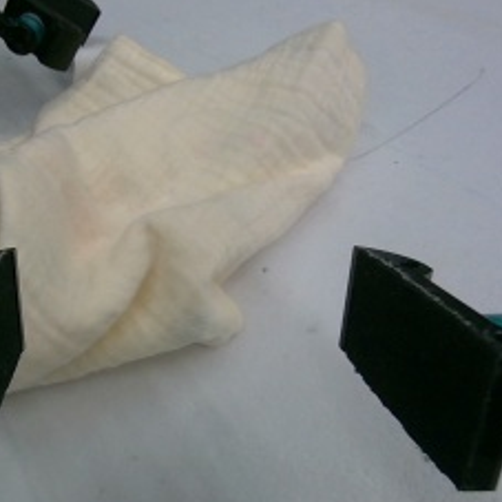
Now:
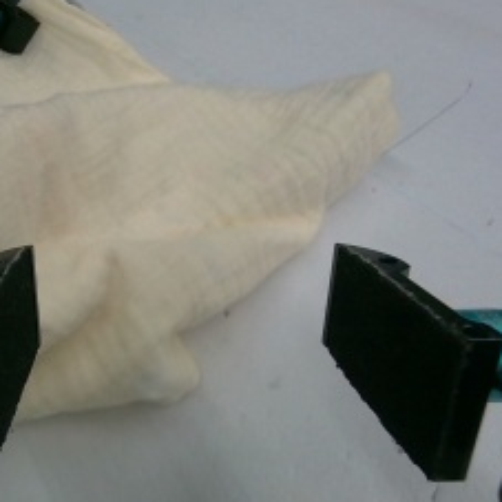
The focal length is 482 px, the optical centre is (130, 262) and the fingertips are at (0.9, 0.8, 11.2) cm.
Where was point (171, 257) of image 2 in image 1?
[196, 222]
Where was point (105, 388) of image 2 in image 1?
[162, 337]
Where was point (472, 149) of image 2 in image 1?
[486, 125]
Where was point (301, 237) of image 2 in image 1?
[311, 187]
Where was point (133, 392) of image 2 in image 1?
[188, 335]
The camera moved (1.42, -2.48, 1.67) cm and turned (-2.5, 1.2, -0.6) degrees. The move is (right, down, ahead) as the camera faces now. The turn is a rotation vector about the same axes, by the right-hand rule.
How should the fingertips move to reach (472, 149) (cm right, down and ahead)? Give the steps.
Match in image 1: (486, 125)
Lens distortion: small
Without the rotation = (486, 125) rotated by (2.5, -1.2, 0.6) degrees = (477, 108)
Disparity in y = 108 - 149 = -41 px
Pixels from centre = 108 - 262 = -154 px
Depth = (focal length * move down - pixels from centre * move ahead) / disparity = (482 * (-2.48) - (-154) * 1.67) / (-41) = (-1195.36 - (-257.18)) / (-41) = -938.18 / (-41) = 22.9 cm
Right of the camera ~ 16.4 cm
Down from the camera ~ -5.5 cm
From the fingertips = (right, down, depth) - fingertips = (16.4, -5.5, 22.9) - (0.9, 0.8, 11.2) = (15.5, -6.3, 11.7) cm
Between the fingers? no
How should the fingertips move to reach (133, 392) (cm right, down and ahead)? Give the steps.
Match in image 1: (188, 335)
Lens distortion: small
Without the rotation = (188, 335) rotated by (2.5, -1.2, 0.6) degrees = (177, 314)
Disparity in y = 314 - 392 = -78 px
Pixels from centre = 314 - 262 = 52 px
Depth = (focal length * move down - pixels from centre * move ahead) / disparity = (482 * (-2.48) - 52 * 1.67) / (-78) = (-1195.36 - 86.84) / (-78) = -1282.2 / (-78) = 16.4 cm
Right of the camera = (x - centre x) * depth / focal length = (133 - 130) * 16.4 / 482 = 0.1 cm
Down from the camera = (y - centre y) * depth / focal length = (392 - 262) * 16.4 / 482 = 4.4 cm
From the fingertips = (right, down, depth) - fingertips = (0.1, 4.4, 16.4) - (0.9, 0.8, 11.2) = (-0.8, 3.6, 5.2) cm
Between the fingers? no
